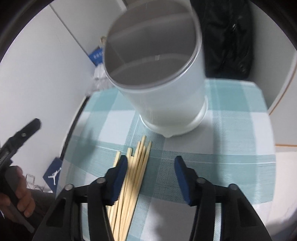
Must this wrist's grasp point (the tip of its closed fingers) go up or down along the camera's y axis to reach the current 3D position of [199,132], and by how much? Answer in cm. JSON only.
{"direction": "up", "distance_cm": 3.0}

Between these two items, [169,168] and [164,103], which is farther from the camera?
[169,168]

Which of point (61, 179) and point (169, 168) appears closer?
point (169, 168)

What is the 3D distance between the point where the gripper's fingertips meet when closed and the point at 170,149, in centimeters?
4.1

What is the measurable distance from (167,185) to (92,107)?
0.264 meters

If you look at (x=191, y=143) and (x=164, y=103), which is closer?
(x=164, y=103)

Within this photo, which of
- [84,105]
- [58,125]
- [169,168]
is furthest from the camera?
[84,105]

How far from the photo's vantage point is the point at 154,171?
0.502 ft

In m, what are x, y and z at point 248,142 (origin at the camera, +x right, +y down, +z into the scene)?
(0.138, 0.021, 0.120)

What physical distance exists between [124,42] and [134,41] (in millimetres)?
12

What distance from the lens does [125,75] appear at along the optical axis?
100 mm

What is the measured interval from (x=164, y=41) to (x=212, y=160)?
6.05 inches

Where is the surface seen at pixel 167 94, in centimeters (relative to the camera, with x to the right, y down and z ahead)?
(1.2, -2.7, 8.9)

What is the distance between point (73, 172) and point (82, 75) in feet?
3.741

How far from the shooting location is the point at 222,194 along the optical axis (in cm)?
6.4

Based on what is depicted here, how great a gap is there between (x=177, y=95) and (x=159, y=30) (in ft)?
0.240

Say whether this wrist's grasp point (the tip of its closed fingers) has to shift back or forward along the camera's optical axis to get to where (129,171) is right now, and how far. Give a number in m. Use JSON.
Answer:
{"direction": "forward", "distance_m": 0.033}

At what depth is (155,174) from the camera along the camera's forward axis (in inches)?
5.92

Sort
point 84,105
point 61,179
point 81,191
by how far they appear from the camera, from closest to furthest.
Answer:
point 81,191 < point 61,179 < point 84,105

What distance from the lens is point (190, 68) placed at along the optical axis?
72mm

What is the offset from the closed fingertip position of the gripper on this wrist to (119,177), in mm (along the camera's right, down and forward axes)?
(-29, 5, -40)

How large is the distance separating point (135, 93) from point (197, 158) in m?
0.114

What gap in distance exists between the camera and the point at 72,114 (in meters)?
0.922

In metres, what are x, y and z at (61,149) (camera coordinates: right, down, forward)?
(-0.849, 0.197, 0.818)

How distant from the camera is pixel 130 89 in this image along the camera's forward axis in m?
0.087

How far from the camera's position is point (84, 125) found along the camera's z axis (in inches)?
10.09

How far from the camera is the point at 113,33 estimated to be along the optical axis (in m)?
0.092
